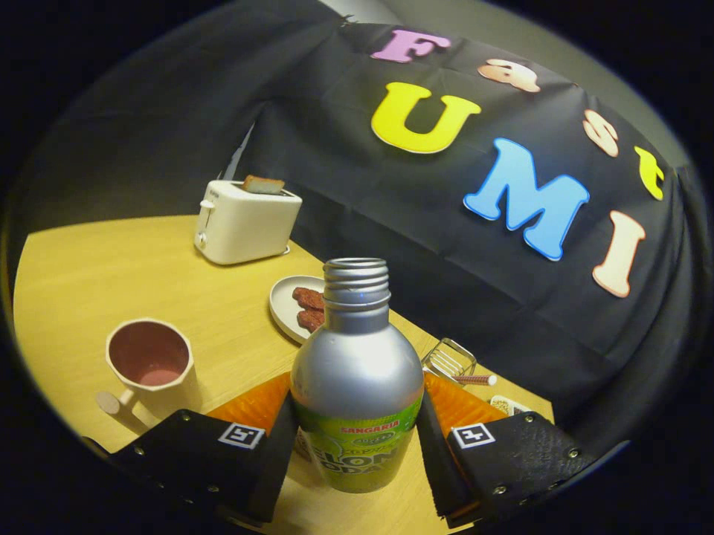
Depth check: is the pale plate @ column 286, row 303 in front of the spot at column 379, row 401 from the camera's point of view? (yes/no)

No

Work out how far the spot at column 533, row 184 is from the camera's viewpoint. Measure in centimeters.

49.1cm

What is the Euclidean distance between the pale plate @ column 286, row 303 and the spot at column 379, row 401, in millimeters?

362mm

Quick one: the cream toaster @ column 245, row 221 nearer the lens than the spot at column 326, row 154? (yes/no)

Yes

